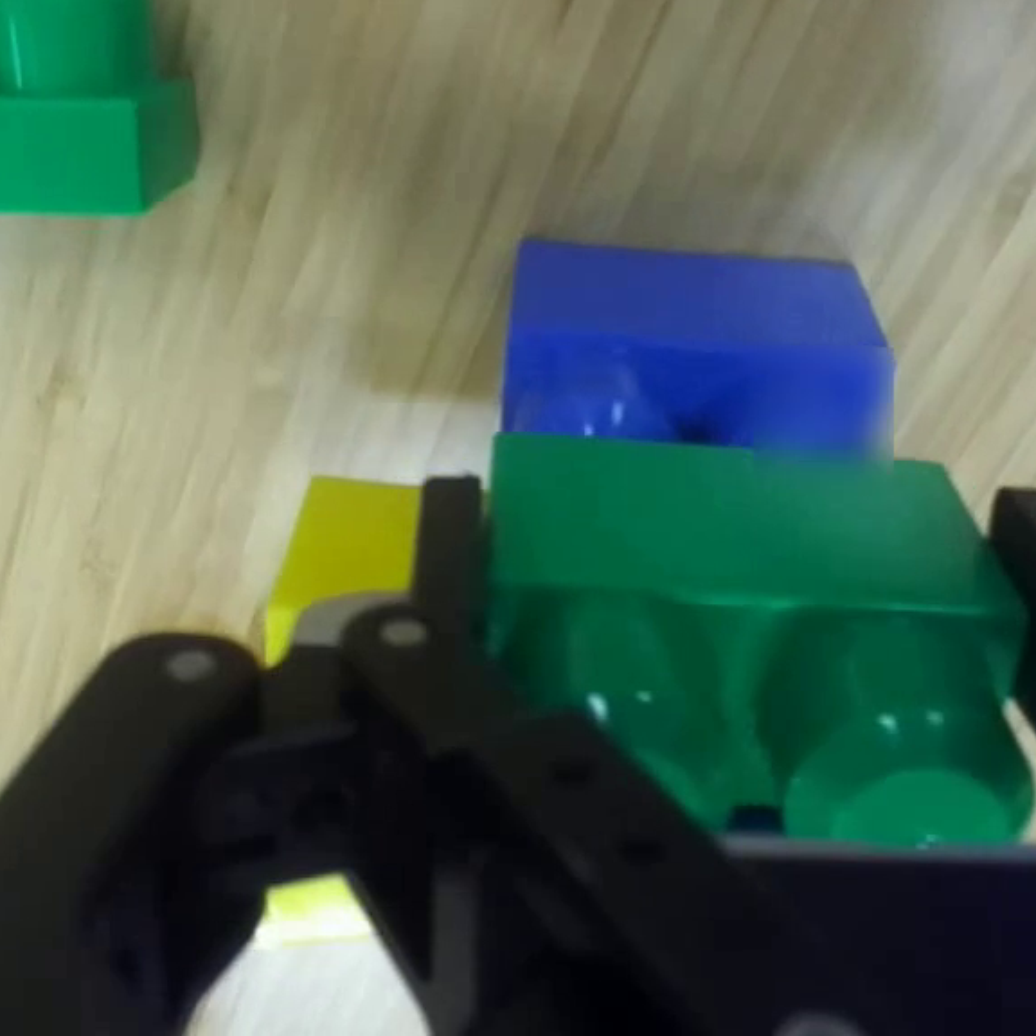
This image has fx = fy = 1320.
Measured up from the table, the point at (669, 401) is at 4.2 centimetres.
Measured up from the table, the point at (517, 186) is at 0.0 centimetres.
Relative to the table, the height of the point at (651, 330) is 3.7 centimetres.
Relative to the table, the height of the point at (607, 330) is 3.8 centimetres.
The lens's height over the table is 22.8 centimetres.
